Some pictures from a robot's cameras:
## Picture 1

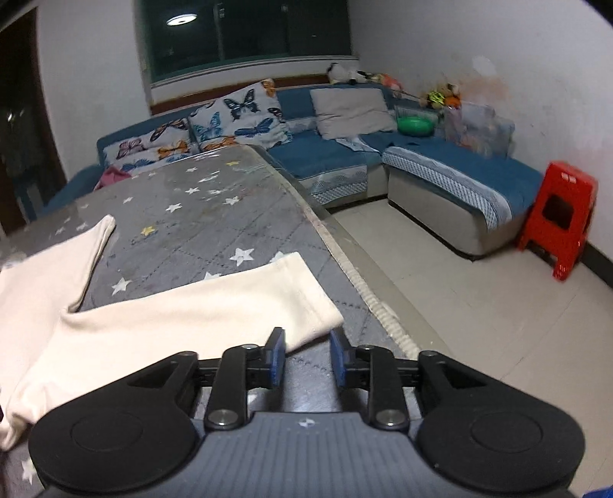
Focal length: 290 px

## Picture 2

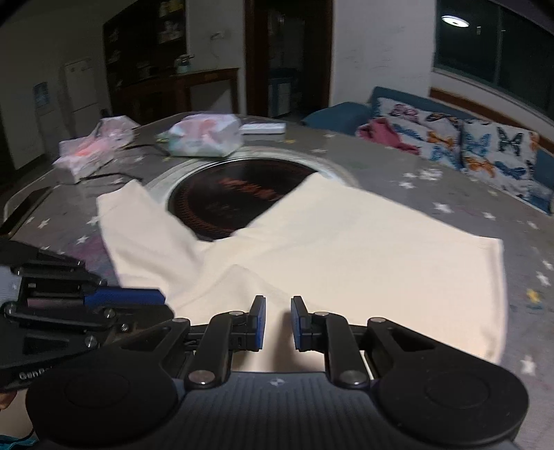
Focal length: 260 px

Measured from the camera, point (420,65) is 1.31 m away.
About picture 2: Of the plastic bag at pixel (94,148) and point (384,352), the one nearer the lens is point (384,352).
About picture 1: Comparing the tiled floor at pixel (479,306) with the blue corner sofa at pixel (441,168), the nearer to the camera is the tiled floor.
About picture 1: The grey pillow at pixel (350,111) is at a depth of 1.82 m.
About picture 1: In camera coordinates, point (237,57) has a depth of 2.08 m.
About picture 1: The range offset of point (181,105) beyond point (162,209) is 1.36 m.
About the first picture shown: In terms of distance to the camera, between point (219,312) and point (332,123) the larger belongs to point (332,123).
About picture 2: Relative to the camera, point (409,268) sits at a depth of 0.22 m.
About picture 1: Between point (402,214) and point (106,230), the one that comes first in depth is point (106,230).
